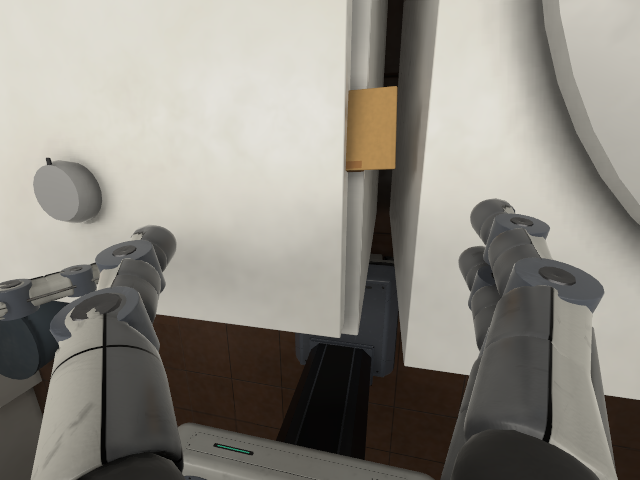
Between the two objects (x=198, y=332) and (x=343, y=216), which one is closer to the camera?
(x=343, y=216)

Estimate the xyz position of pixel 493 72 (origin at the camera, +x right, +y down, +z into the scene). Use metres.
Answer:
(0.152, -0.146, 0.246)

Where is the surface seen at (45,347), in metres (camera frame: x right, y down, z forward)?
(-1.622, 0.635, 1.666)

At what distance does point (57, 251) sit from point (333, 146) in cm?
44.9

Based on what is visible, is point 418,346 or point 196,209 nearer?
point 418,346

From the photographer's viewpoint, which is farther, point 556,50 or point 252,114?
point 252,114

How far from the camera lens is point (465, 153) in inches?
10.53

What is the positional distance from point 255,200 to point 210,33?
0.589ft

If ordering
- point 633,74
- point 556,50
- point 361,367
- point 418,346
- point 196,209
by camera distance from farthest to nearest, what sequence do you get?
1. point 361,367
2. point 196,209
3. point 418,346
4. point 556,50
5. point 633,74

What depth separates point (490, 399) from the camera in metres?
0.045

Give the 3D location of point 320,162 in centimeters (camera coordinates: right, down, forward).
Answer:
(0.1, -8.5, 30.9)

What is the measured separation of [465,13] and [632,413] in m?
2.016

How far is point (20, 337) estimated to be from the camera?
1604 millimetres

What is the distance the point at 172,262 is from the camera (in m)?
0.388

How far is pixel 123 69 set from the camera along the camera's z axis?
32.9cm

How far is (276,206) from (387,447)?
1937 millimetres

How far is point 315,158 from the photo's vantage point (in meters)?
0.309

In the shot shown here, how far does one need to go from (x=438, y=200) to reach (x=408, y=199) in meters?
0.130

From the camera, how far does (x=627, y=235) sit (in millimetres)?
257

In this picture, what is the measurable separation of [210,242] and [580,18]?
396 mm

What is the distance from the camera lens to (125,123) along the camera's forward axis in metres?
0.347

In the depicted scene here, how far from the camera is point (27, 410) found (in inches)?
90.41

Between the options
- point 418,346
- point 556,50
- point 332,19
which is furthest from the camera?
point 418,346
